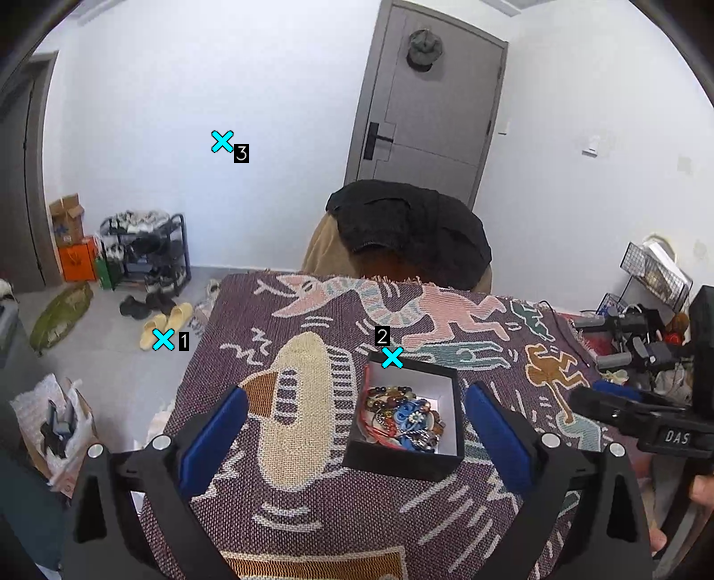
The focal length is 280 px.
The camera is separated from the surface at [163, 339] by 47.8 inches.
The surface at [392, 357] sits 11.8 inches from the camera.
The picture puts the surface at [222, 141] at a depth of 49.2 inches.
